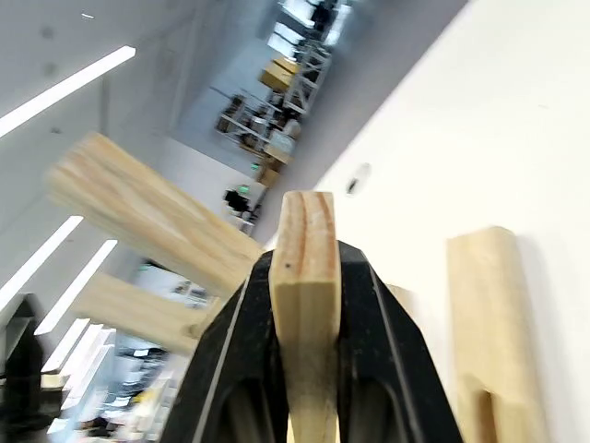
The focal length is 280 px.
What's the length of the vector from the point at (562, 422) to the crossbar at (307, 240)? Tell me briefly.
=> Close to 5.6 in.
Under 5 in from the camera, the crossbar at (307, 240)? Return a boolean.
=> True
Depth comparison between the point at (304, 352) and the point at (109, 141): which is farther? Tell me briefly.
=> The farther one is the point at (109, 141).
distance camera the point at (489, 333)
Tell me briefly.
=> It's roughly 5.7 in from the lens.
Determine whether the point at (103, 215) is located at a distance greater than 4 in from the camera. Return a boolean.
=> True
